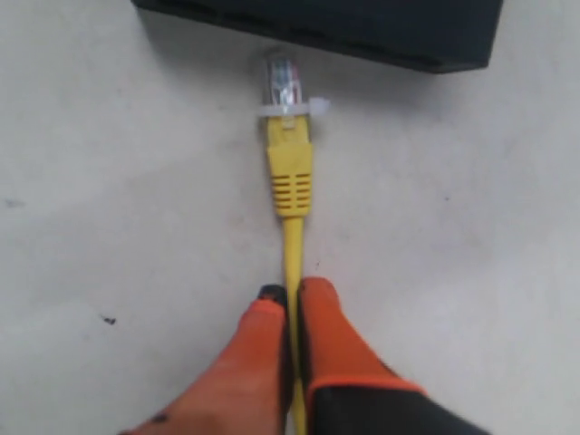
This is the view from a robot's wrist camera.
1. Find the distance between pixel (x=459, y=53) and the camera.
The distance between the lens and pixel (x=459, y=53) is 100 millimetres.
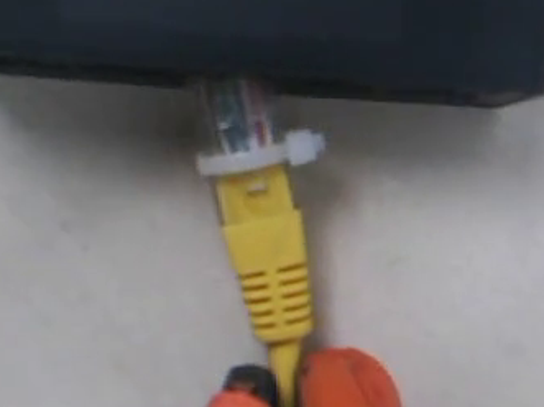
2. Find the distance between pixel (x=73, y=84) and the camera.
The distance between the lens and pixel (x=73, y=84) is 126 millimetres.
